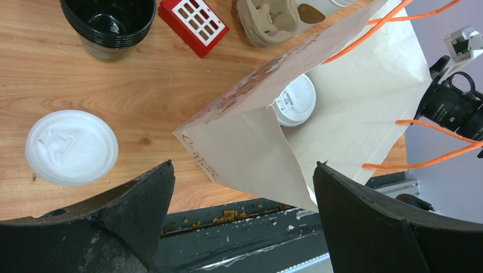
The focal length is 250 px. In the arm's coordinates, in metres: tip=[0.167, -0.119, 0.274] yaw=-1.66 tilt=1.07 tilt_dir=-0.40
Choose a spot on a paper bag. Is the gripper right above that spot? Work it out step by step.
Paper bag: at (257, 157)
Where the gripper would land: (157, 163)
Error right in the image ≈ 0.049 m
Error up in the image ≈ 0.007 m
Image right, in the arm's axes = (cos(yaw), sin(yaw)) = (cos(-1.66), sin(-1.66)) = (-0.089, -0.996)
Image up, in the arm's axes = (-sin(yaw), cos(yaw)) = (0.996, -0.089)
Move = error right × image right + error up × image up = 0.049 × (-0.089, -0.996) + 0.007 × (0.996, -0.089) = (0.003, -0.049) m
Goal = tip + move = (0.167, -0.119) + (0.003, -0.049) = (0.170, -0.168) m
Length of the move = √(0.003² + (-0.049)²) = 0.049 m
Lined up (within 0.02 m)? 0.049 ≥ 0.02, so no
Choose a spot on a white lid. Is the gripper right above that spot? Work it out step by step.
White lid: at (71, 147)
Where the gripper would land: (157, 163)
Error right in the image ≈ -0.108 m
Error up in the image ≈ 0.018 m
Image right, in the arm's axes = (cos(yaw), sin(yaw)) = (cos(-1.66), sin(-1.66)) = (-0.089, -0.996)
Image up, in the arm's axes = (-sin(yaw), cos(yaw)) = (0.996, -0.089)
Move = error right × image right + error up × image up = -0.108 × (-0.089, -0.996) + 0.018 × (0.996, -0.089) = (0.028, 0.106) m
Goal = tip + move = (0.167, -0.119) + (0.028, 0.106) = (0.195, -0.013) m
Length of the move = √(0.028² + 0.106²) = 0.110 m
Lined up (within 0.02 m)? 0.110 ≥ 0.02, so no
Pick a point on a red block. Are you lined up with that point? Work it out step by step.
Red block: at (188, 15)
Where the gripper would land: (157, 163)
Error right in the image ≈ 0.029 m
Error up in the image ≈ 0.233 m
Image right, in the arm's axes = (cos(yaw), sin(yaw)) = (cos(-1.66), sin(-1.66)) = (-0.089, -0.996)
Image up, in the arm's axes = (-sin(yaw), cos(yaw)) = (0.996, -0.089)
Move = error right × image right + error up × image up = 0.029 × (-0.089, -0.996) + 0.233 × (0.996, -0.089) = (0.229, -0.050) m
Goal = tip + move = (0.167, -0.119) + (0.229, -0.050) = (0.396, -0.169) m
Length of the move = √(0.229² + (-0.050)²) = 0.234 m
Lined up (within 0.02 m)? 0.234 ≥ 0.02, so no
